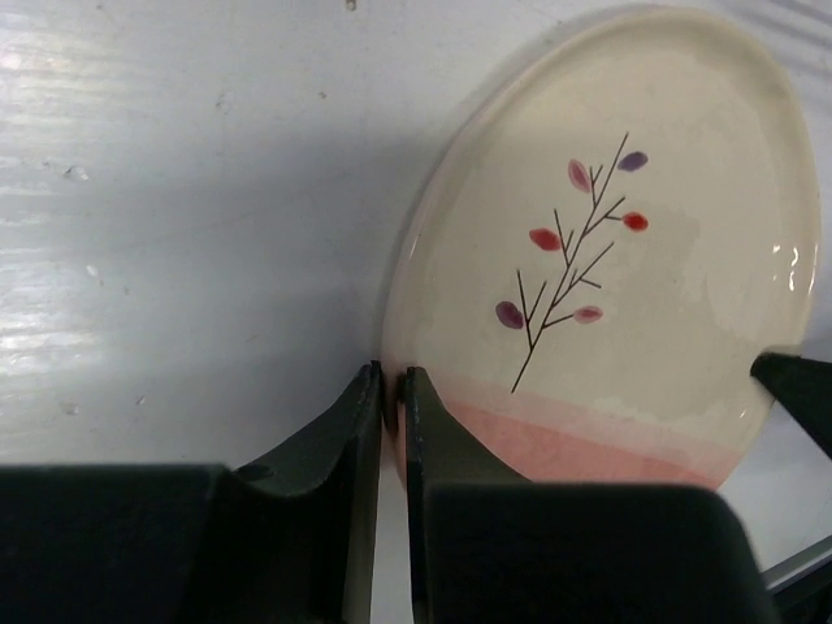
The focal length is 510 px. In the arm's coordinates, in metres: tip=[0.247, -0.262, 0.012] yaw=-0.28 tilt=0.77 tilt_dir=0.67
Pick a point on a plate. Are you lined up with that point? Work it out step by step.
Plate: pixel (611, 247)
Spot straight below the gripper: (387, 371)
Error right in the picture: about 0.084 m
Error up in the picture: about 0.033 m
Picture right, in the arm's axes = (cos(yaw), sin(yaw)) = (cos(-0.28), sin(-0.28)) = (0.961, -0.276)
Picture up, in the arm's axes = (-sin(yaw), cos(yaw)) = (0.276, 0.961)
Move = error right * picture right + error up * picture up = 0.084 * (0.961, -0.276) + 0.033 * (0.276, 0.961) = (0.090, 0.009) m
New position = tip + move = (0.247, -0.262) + (0.090, 0.009) = (0.337, -0.253) m
Length of the move = sqrt(0.090^2 + 0.009^2) = 0.090 m
Lined up (within 0.02 m)? 0.090 >= 0.02, so no
